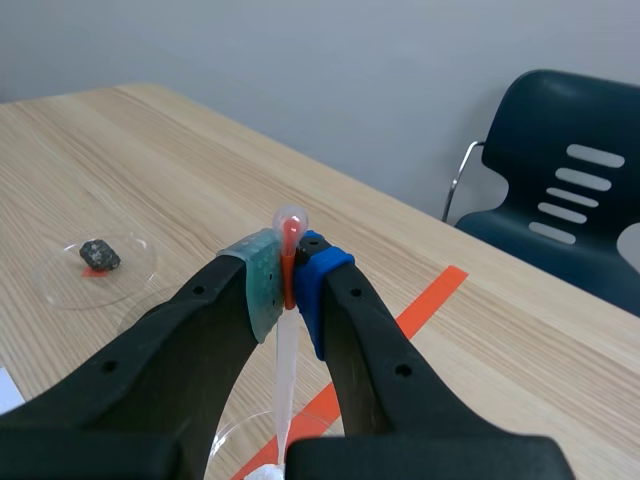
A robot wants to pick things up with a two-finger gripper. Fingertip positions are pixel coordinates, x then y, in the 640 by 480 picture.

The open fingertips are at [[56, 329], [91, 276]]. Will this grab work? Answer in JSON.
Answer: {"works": false, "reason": "misses"}

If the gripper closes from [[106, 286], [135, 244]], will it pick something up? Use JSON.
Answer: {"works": false, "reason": "slips"}

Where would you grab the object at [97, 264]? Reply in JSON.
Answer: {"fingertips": [[86, 285], [115, 243]]}

